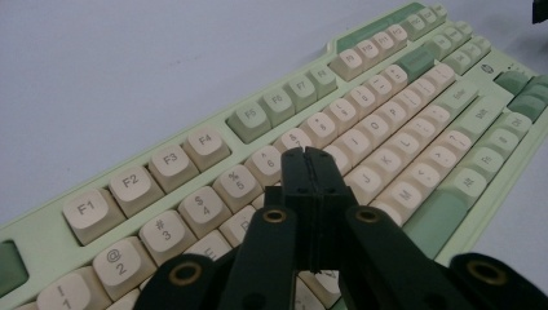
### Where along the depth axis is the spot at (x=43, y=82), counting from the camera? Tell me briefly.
Estimated at 20.3 cm.

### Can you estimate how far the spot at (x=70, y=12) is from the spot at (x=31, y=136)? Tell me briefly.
About 14.6 cm, straight-line.

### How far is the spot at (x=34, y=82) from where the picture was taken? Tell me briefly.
About 20.2 cm.

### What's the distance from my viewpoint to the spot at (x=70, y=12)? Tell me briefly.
The spot at (x=70, y=12) sits about 25.4 cm away.

